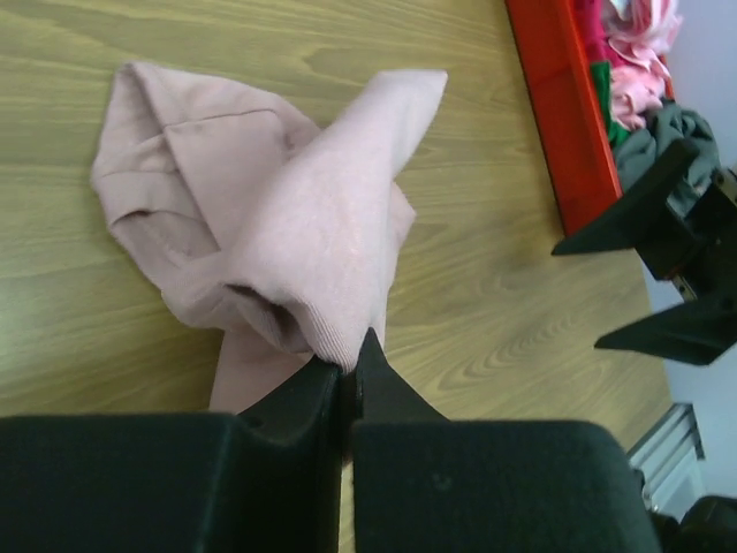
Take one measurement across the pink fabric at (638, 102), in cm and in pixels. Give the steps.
True span ≈ 6.8 cm
Endpoints: (638, 67), (638, 128)
Apparent span = 128 − 67 = 61 px
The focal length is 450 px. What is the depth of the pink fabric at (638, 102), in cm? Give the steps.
Distance = focal length × true span ÷ apparent span = 450 × 6.8 ÷ 61 = 50.2 cm
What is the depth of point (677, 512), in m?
0.64
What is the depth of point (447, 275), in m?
0.41
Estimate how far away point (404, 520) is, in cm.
2.9
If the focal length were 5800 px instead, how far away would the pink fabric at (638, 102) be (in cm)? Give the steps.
Distance = focal length × true span ÷ apparent span = 5800 × 6.8 ÷ 61 = 646.6 cm
